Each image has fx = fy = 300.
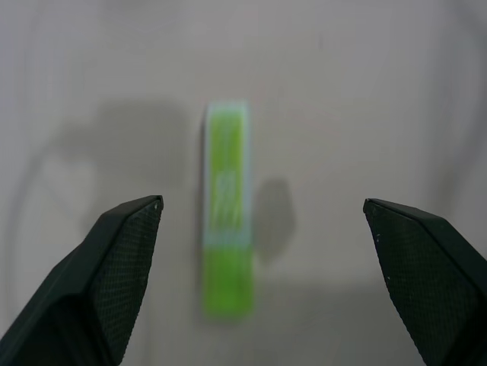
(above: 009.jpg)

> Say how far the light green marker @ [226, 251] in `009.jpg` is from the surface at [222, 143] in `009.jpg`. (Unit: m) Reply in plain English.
Somewhere around 0.058 m.
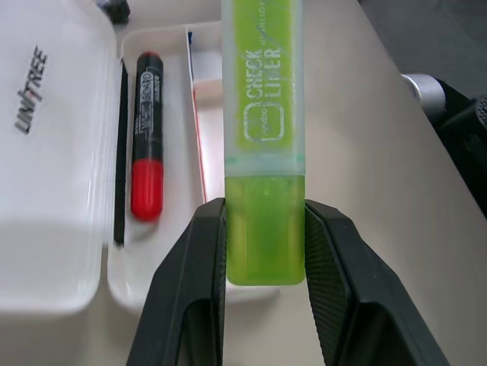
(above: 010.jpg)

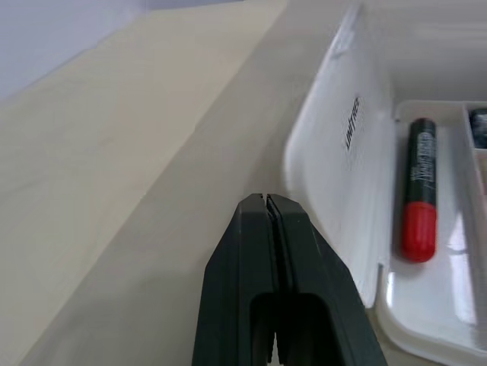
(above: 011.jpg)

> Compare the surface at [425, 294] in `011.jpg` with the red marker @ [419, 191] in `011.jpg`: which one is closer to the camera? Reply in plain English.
Pretty sure it's the surface at [425, 294] in `011.jpg`.
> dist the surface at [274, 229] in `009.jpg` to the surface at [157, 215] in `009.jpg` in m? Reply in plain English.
Best guess: 0.075 m.
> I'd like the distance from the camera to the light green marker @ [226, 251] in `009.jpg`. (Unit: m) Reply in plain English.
Its depth is about 0.158 m.
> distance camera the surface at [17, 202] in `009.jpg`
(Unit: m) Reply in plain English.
The camera is 0.181 m from the surface at [17, 202] in `009.jpg`.
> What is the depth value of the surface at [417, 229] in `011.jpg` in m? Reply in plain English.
0.155 m.
